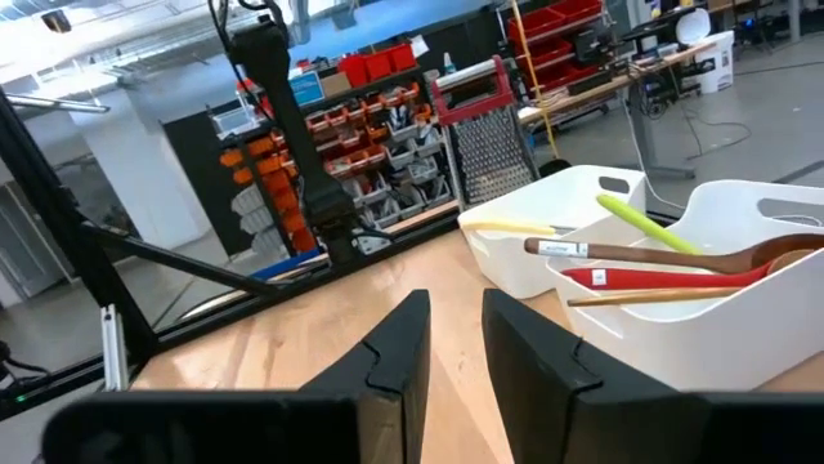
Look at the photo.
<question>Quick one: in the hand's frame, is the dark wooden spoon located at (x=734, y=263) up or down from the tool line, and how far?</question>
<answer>The gripper's vertical error to the dark wooden spoon located at (x=734, y=263), expressed in its own frame, is 3.0 inches down.</answer>
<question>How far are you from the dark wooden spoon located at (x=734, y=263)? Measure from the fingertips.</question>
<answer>The fingertips are 12.4 inches from the dark wooden spoon located at (x=734, y=263).</answer>
